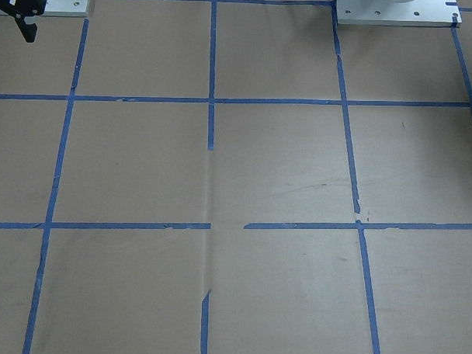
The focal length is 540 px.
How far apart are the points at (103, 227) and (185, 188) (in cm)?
14.2
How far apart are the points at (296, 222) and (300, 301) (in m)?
0.125
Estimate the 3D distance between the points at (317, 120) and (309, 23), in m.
0.228
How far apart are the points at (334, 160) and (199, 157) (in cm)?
23.0
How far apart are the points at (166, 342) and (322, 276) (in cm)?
24.8
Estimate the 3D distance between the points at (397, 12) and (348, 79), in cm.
19.6
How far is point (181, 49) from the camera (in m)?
1.027
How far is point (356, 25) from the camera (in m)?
1.080
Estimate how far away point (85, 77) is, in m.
0.987
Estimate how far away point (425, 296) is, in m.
0.813
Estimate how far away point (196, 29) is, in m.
1.045
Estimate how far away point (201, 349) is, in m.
0.762
